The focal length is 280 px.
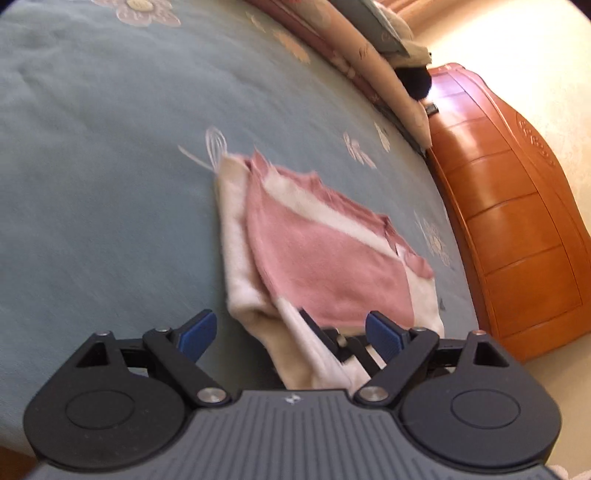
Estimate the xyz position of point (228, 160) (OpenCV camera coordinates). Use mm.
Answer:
(-61, -85, 251)

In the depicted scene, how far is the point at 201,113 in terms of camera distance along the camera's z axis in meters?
0.263

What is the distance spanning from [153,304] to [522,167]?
4.592 feet

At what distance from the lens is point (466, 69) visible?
4.002ft

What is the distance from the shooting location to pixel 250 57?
15.64 inches

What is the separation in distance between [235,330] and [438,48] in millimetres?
2374

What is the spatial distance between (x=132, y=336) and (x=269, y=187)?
0.197m

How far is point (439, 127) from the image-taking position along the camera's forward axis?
1.212 metres

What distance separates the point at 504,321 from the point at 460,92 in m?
1.266

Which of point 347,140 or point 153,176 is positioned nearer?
point 153,176

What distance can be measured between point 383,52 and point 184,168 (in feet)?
3.605

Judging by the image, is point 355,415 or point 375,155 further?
point 375,155

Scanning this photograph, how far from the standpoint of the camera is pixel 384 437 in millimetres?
44

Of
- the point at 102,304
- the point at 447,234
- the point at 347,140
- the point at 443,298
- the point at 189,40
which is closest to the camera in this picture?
the point at 102,304

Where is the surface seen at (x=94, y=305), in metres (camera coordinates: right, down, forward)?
(-0.124, 0.035, 0.137)

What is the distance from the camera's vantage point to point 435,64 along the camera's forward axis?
56.44 inches

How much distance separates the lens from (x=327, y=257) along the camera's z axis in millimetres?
301

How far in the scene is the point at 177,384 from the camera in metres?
0.064

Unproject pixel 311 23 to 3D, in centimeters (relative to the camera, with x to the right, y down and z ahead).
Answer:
(5.9, -71.4, 65.0)

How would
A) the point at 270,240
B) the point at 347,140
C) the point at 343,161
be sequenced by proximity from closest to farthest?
the point at 270,240
the point at 343,161
the point at 347,140

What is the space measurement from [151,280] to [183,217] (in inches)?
2.36

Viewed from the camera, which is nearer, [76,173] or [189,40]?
[76,173]

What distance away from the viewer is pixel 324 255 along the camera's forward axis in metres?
0.300
